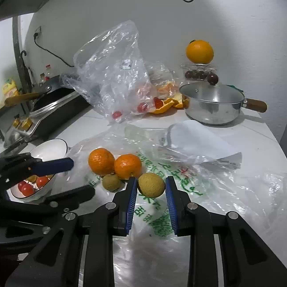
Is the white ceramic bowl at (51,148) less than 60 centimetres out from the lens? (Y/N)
Y
